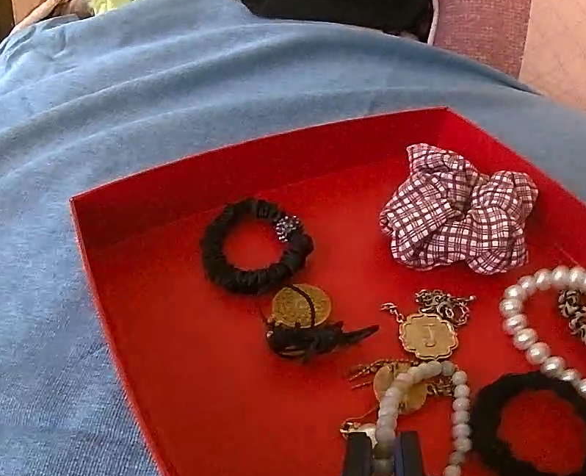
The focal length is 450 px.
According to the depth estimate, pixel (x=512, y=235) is 18.8 centimetres from the camera.
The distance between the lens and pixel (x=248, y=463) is 13.8 centimetres.
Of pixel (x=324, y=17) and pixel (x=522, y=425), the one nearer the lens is pixel (x=522, y=425).
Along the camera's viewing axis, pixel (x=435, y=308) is 18.8 centimetres out.
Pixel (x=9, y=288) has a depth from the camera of 19.8 centimetres.
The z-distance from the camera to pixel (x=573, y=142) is 35.2 centimetres.
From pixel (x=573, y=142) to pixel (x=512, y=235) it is 24.2 centimetres.
